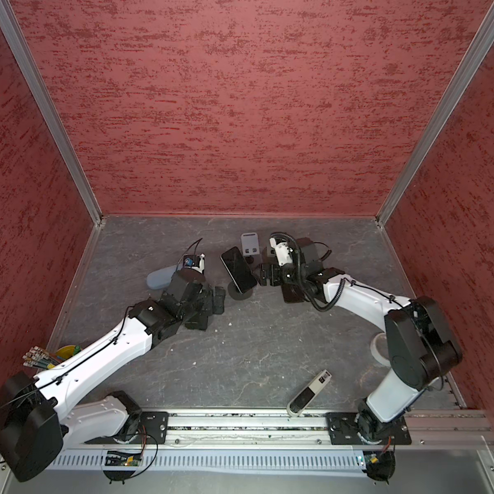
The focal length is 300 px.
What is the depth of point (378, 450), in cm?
73.2
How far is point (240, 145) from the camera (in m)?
1.00
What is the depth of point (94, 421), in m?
0.55
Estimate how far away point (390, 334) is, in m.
0.49
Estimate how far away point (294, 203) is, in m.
1.21
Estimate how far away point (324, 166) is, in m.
1.07
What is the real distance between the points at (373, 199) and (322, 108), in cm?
48.8
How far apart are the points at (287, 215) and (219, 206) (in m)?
0.30
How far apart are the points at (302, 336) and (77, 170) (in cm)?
95.4
